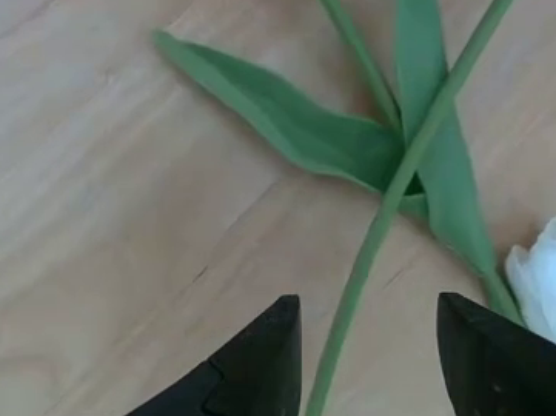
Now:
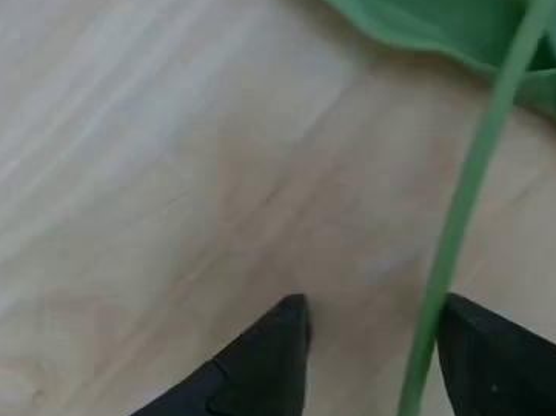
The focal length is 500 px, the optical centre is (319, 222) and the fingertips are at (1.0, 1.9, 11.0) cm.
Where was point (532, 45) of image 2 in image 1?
[408, 179]
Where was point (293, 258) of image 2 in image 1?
[218, 321]
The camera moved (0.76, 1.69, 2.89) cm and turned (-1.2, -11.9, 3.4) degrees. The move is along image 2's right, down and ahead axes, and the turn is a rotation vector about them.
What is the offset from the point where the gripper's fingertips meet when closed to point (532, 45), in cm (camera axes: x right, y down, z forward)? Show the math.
Same point in image 1: (408, 179)
Lens distortion: small
With the camera's turn undone = (408, 179) rotated by (1.2, 11.9, -3.4) degrees = (518, 157)
Parallax in y = 157 − 45 = 112 px
Pixels from centre = 157 − 222 = -65 px
Depth = (focal length × move down − pixels from centre × move ahead) / parallax = (500 × 1.69 − (-65) × 2.89) / 112 = (845 − (-187.85)) / 112 = 1032.85 / 112 = 9.2 cm
Right of the camera = (x − centre x) × depth / focal length = (532 − 319) × 9.2 / 500 = 3.9 cm
Down from the camera = (y − centre y) × depth / focal length = (45 − 222) × 9.2 / 500 = -3.3 cm
Offset = (right, down, depth) − fingertips = (3.9, -3.3, 9.2) − (1.0, 1.9, 11.0) = (2.9, -5.2, -1.8) cm
Would the fingertips close on that exact spot? no
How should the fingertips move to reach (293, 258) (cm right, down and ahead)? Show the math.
Same point in image 1: (218, 321)
Lens distortion: small
With the camera's turn undone = (218, 321) rotated by (1.2, 11.9, -3.4) degrees = (329, 311)
Parallax in y = 311 − 258 = 53 px
Pixels from centre = 311 − 222 = 89 px
Depth = (focal length × move down − pixels from centre × move ahead) / parallax = (500 × 1.69 − 89 × 2.89) / 53 = (845 − 257.21) / 53 = 587.79 / 53 = 11.1 cm
Right of the camera = (x − centre x) × depth / focal length = (293 − 319) × 11.1 / 500 = -0.6 cm
Down from the camera = (y − centre y) × depth / focal length = (258 − 222) × 11.1 / 500 = 0.8 cm
Offset = (right, down, depth) − fingertips = (-0.6, 0.8, 11.1) − (1.0, 1.9, 11.0) = (-1.6, -1.1, 0.1) cm
Would the fingertips close on that exact spot? maybe
